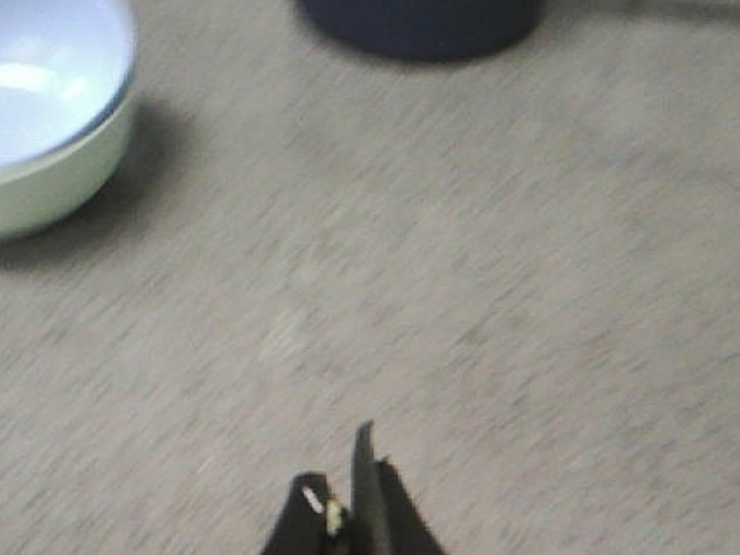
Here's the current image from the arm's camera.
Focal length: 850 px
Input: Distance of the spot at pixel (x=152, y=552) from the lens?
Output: Seen from the camera, the spot at pixel (x=152, y=552) lies at a depth of 28.5 centimetres.
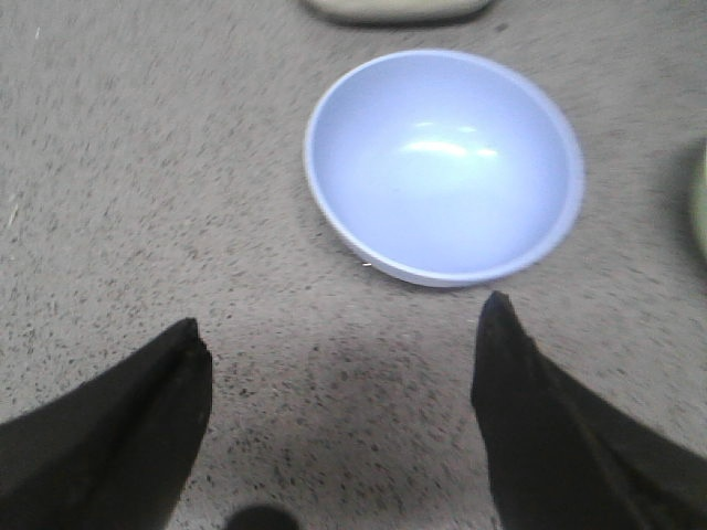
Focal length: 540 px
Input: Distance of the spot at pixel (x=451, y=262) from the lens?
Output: Seen from the camera, the spot at pixel (x=451, y=262) lies at a depth of 29.4 centimetres.
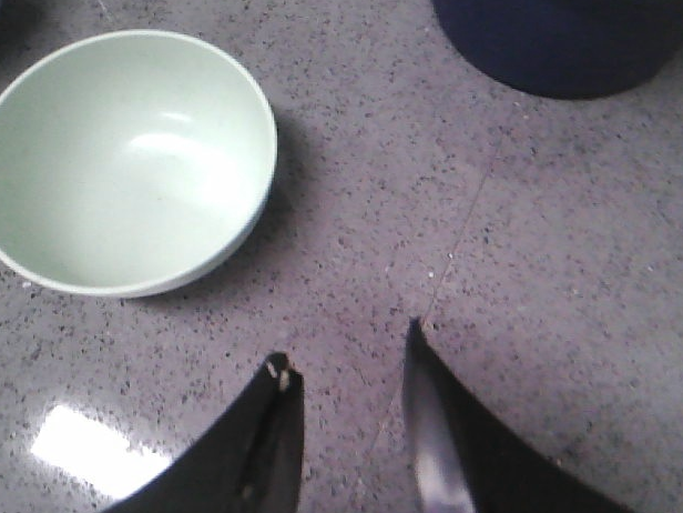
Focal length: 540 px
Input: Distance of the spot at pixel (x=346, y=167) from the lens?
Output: Seen from the camera, the spot at pixel (x=346, y=167) lies at a depth of 29.1 centimetres.
